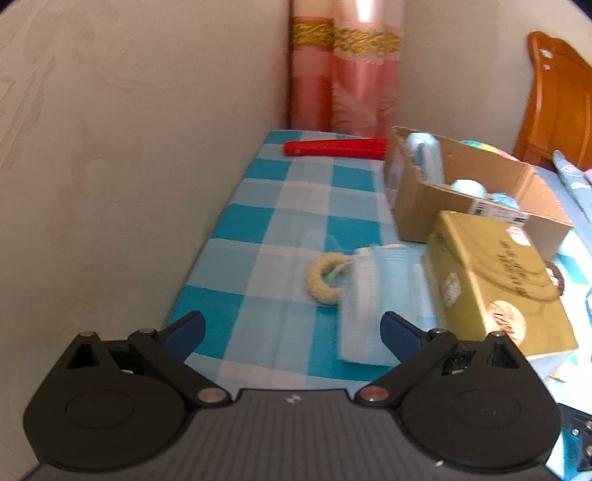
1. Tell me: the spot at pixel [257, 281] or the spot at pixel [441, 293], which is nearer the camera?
The spot at pixel [441, 293].
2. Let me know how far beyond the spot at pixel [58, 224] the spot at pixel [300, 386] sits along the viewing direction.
7.3cm.
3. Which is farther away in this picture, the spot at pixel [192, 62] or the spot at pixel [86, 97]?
The spot at pixel [192, 62].
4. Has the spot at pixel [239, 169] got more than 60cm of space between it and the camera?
No.
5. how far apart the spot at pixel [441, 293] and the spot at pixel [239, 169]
25.8cm.
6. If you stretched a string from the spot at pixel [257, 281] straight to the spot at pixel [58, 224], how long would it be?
15.7cm.
